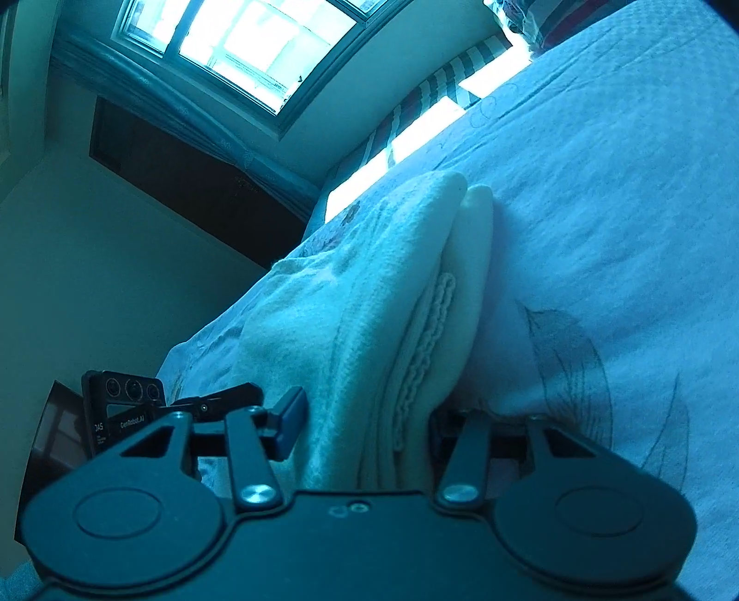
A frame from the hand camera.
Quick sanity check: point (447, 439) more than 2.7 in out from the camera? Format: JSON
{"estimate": true}

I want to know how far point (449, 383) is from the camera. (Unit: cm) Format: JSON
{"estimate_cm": 10.8}

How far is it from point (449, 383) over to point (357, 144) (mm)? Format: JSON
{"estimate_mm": 1949}

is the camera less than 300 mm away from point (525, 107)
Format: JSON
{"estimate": true}

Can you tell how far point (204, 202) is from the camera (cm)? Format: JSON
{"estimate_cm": 232.5}

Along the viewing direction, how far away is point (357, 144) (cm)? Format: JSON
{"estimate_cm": 178.5}

